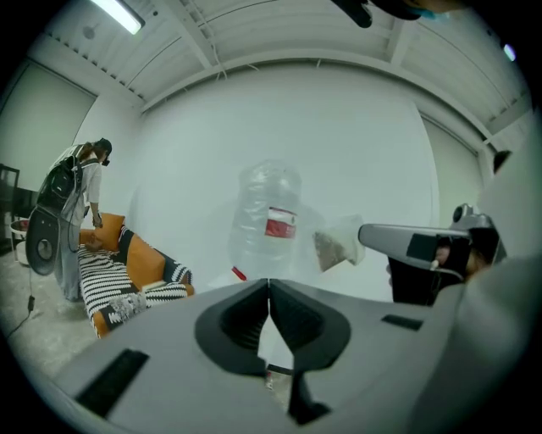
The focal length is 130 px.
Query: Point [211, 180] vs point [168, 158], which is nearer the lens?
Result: point [211, 180]
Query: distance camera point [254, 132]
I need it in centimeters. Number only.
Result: 84.4
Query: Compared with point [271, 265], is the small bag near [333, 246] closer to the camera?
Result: Yes
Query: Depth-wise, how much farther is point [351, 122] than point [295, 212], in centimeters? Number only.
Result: 17.5
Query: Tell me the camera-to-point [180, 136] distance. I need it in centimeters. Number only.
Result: 105.9
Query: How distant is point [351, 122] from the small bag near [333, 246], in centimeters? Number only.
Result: 101.2
